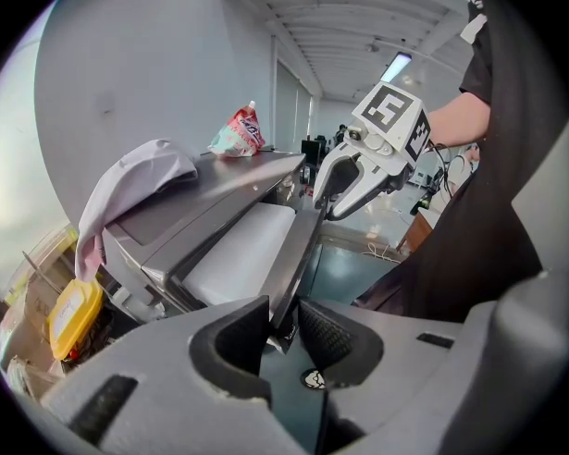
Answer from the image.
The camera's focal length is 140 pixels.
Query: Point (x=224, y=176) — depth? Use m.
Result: About 0.270 m from the camera.
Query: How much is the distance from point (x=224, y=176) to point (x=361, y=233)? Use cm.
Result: It comes to 184.5 cm.
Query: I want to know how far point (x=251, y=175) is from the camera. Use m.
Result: I'd say 0.272 m.
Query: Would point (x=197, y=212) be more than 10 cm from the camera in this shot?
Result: Yes
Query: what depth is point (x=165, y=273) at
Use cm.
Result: Close to 8.9 cm.
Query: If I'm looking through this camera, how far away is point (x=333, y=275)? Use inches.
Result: 46.3 in, roughly.
